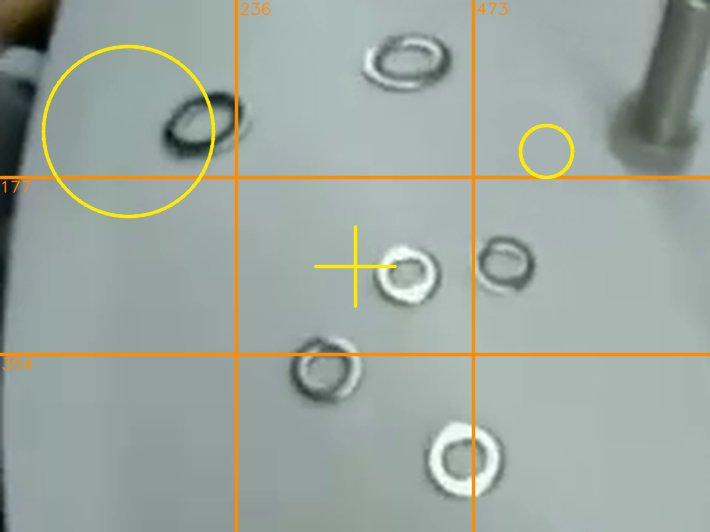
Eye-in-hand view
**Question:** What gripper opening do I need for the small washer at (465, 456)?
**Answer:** 1.9 cm

